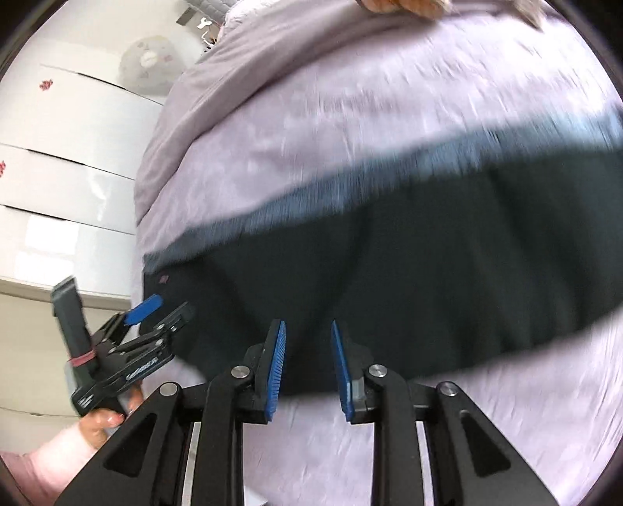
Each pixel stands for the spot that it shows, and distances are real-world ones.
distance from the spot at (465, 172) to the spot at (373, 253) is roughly 10 cm
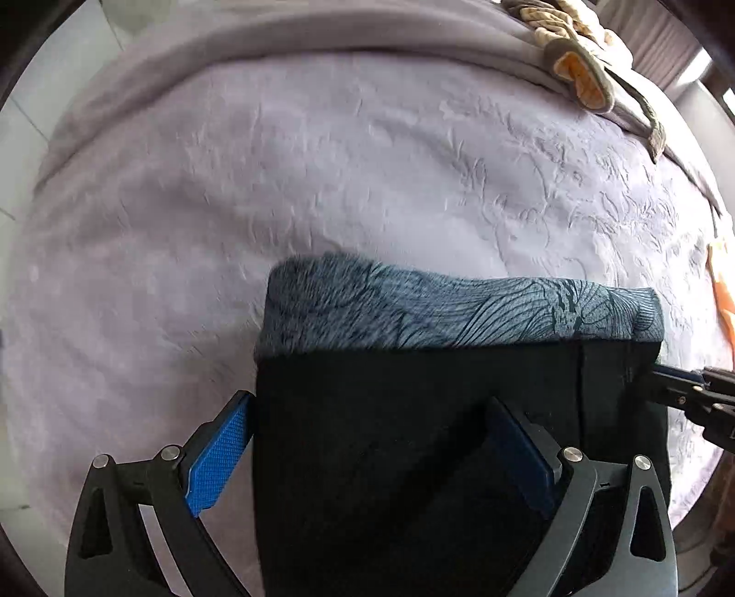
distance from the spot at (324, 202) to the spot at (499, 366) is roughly 14 cm
